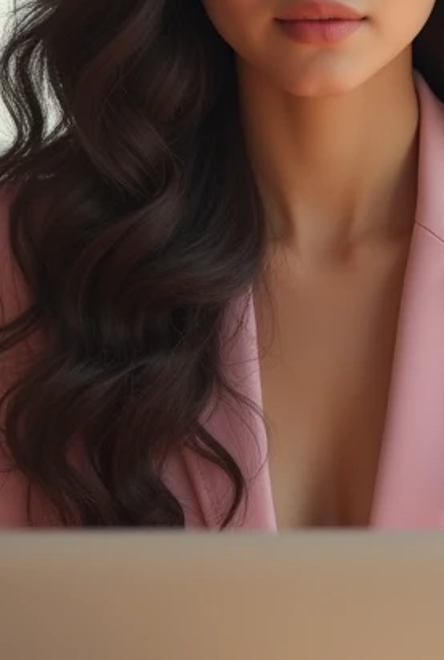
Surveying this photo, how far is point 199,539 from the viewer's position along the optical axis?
2.87 ft

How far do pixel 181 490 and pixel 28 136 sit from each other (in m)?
0.33

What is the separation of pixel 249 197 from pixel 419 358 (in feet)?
0.70

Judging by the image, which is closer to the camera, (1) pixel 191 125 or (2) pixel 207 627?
(2) pixel 207 627

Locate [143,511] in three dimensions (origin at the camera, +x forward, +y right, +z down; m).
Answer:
(1.53, -0.06, 0.13)

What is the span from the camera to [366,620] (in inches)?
34.2

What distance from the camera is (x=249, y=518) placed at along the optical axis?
1518mm

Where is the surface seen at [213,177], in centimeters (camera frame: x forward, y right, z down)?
(168, -1, -12)

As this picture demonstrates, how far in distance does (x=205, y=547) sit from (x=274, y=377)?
0.76m

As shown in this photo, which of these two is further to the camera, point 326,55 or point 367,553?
point 326,55

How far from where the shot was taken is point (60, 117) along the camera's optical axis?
1691mm

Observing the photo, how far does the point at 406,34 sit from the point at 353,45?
0.05m

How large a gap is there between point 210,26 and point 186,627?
0.89 meters

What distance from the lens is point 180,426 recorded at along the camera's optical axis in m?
1.54

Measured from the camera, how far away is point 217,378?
1.58 metres

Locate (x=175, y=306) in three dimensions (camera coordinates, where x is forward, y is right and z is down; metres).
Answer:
(1.60, -0.04, -0.02)

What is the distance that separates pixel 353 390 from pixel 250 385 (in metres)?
0.09

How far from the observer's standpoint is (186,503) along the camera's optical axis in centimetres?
155

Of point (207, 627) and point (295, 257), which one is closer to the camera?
point (207, 627)

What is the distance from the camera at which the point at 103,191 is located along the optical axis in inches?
65.0

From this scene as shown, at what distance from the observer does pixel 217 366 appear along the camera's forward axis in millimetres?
1584
